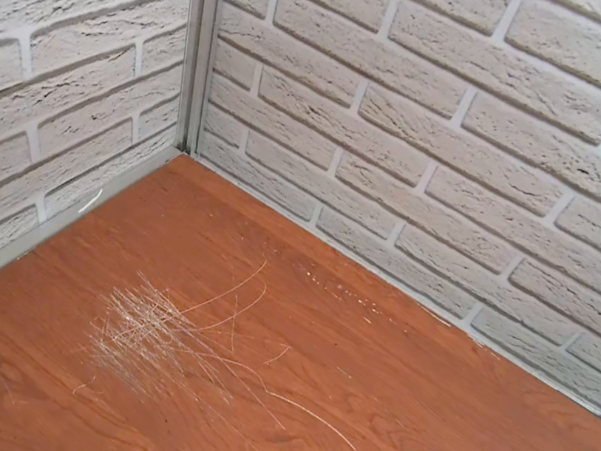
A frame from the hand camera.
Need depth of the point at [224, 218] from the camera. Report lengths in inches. 27.0
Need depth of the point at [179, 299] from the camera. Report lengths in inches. 22.3
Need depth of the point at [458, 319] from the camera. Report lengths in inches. 28.7
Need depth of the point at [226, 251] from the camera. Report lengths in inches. 25.3
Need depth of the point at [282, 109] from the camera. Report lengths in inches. 28.7
